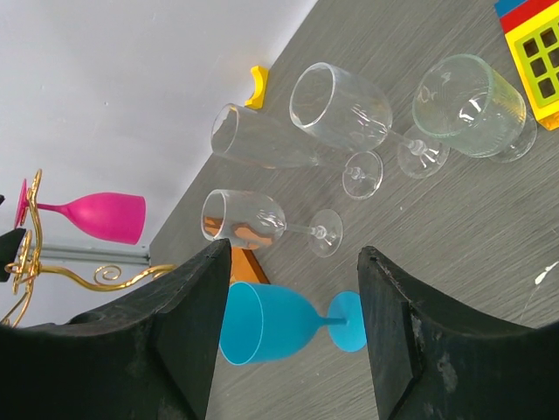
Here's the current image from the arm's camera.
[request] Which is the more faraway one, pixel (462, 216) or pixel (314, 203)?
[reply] Probably pixel (314, 203).
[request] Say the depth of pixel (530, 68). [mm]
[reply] 318 millimetres from the camera.
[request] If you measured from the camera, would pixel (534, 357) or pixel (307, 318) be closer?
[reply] Pixel (534, 357) sits closer.
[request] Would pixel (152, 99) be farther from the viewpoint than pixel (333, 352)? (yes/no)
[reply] yes
